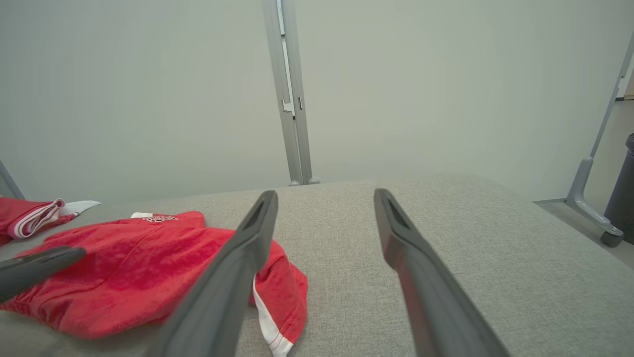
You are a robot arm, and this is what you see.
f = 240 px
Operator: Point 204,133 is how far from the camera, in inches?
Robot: 29.2 inches
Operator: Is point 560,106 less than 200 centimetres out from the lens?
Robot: yes
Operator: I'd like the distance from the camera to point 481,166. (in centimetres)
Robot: 81.6 centimetres
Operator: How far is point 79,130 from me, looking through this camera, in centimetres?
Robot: 72.5 centimetres
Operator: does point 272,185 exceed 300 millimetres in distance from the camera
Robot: yes
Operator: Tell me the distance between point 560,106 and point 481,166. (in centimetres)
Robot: 28.8 centimetres
